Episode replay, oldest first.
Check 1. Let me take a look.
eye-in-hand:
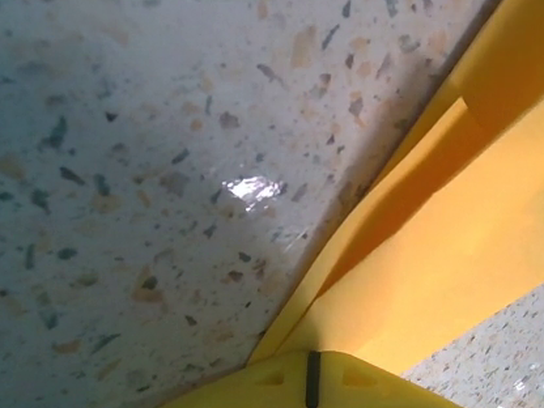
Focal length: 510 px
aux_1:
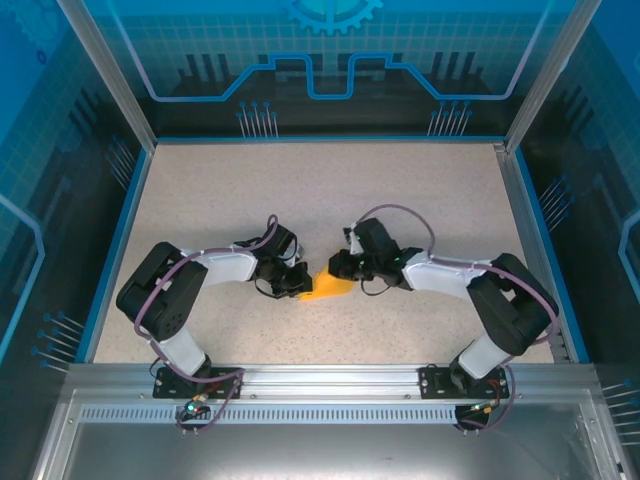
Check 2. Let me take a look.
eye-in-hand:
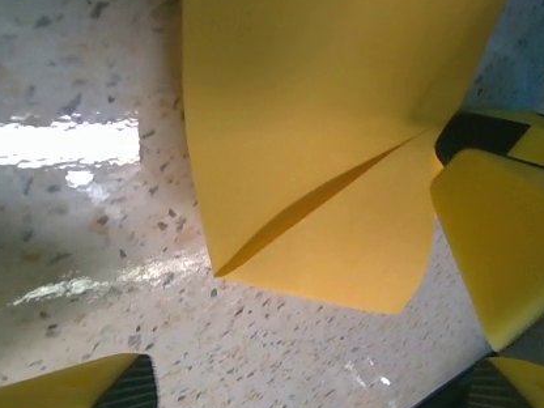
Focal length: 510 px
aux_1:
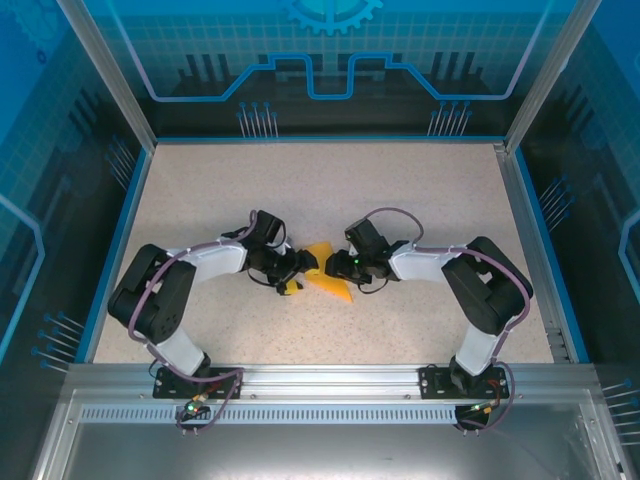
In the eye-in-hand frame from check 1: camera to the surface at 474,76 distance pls 3.2 in.
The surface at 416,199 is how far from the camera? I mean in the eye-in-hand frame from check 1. 3.4 in.
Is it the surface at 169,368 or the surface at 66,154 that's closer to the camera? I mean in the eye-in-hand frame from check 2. The surface at 66,154.
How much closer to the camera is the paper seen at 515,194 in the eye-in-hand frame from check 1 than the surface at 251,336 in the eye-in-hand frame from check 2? 1.8 in.
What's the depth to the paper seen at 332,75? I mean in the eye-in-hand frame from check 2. 4.0 in.
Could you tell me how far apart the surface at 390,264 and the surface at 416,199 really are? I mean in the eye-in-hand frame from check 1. 0.5 in.
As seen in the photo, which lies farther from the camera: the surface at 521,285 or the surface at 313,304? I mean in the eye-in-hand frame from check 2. The surface at 313,304.
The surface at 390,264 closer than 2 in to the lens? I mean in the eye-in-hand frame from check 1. No.
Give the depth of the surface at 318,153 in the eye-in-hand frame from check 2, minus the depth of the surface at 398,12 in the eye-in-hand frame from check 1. 1.8 in.
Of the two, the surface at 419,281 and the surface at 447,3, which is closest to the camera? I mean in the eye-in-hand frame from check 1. The surface at 447,3.
